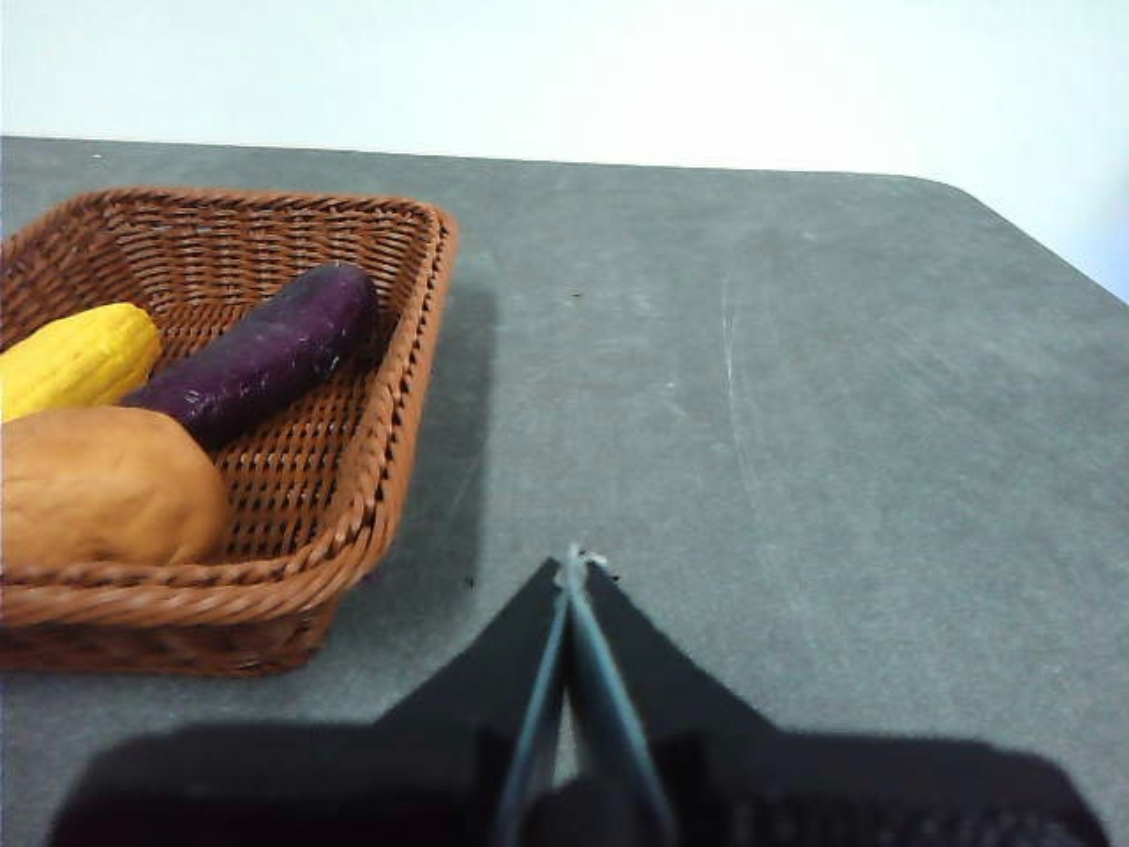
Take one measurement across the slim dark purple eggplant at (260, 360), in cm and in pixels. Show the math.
Real span ≈ 4.0 cm
Opposite edges: (236, 325), (290, 404)
Span in the image = sqrt((290 - 236)^2 + (404 - 325)^2) = 96 px
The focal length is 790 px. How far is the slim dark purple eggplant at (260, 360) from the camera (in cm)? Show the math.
Depth = focal length * real span / span in the image = 790 * 4.0 / 96 = 32.9 cm
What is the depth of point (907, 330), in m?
0.480
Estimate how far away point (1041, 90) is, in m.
0.692
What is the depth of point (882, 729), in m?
0.252
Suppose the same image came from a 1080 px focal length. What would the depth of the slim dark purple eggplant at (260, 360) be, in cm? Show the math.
Depth = focal length * real span / span in the image = 1080 * 4.0 / 96 = 45.0 cm
